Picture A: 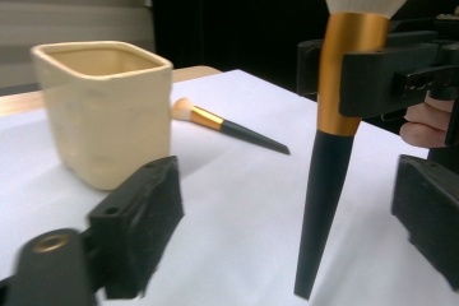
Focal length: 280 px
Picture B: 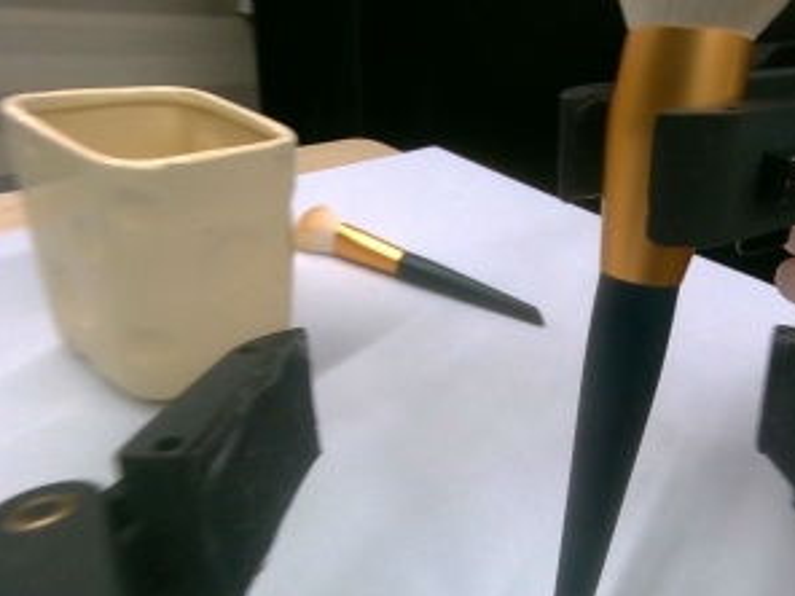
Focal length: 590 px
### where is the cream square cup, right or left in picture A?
left

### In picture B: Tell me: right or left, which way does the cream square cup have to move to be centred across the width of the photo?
right

